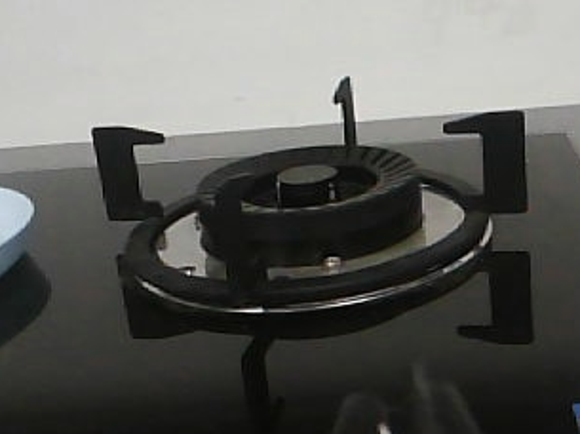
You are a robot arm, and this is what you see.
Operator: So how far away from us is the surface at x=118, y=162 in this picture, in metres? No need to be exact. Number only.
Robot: 0.48
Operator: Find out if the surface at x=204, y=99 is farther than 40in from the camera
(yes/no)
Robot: no
